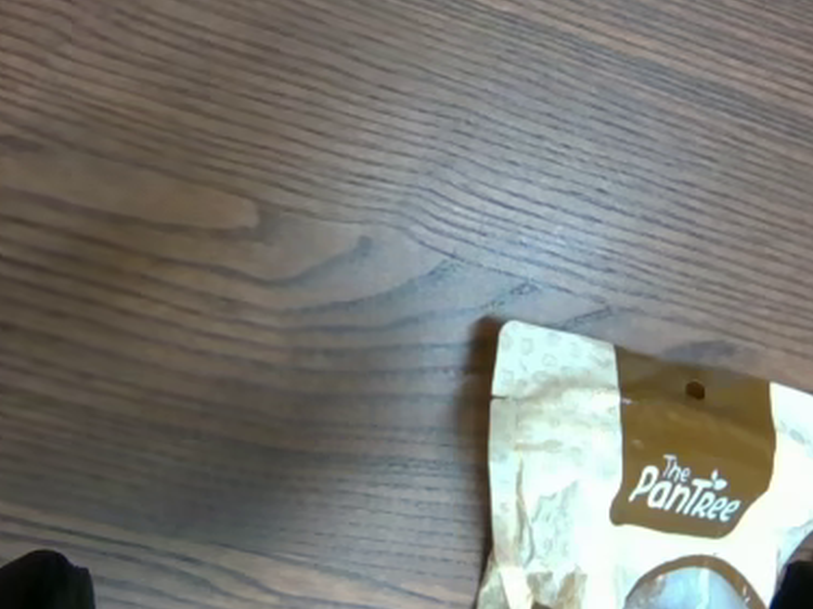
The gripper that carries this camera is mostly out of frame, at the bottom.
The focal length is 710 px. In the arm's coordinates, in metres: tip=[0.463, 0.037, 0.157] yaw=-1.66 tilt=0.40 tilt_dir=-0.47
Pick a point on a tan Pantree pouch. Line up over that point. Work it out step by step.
Tan Pantree pouch: pixel (666, 460)
Going straight down, the gripper lands at: (349, 400)
Gap right in the picture: about 0.103 m
Gap up in the picture: about -0.016 m
Picture right, in the arm's axes = (cos(yaw), sin(yaw)) = (cos(-1.66), sin(-1.66)) = (-0.089, -0.996)
Picture up, in the arm's axes = (-sin(yaw), cos(yaw)) = (0.996, -0.089)
Move = gap right * picture right + gap up * picture up = 0.103 * (-0.089, -0.996) + (-0.016) * (0.996, -0.089) = (-0.025, -0.101) m
New position = tip + move = (0.463, 0.037) + (-0.025, -0.101) = (0.438, -0.064) m
Distance to move = sqrt((-0.025)^2 + (-0.101)^2) = 0.104 m
Lined up to begin with (within 0.02 m)? 0.104 >= 0.02, so no
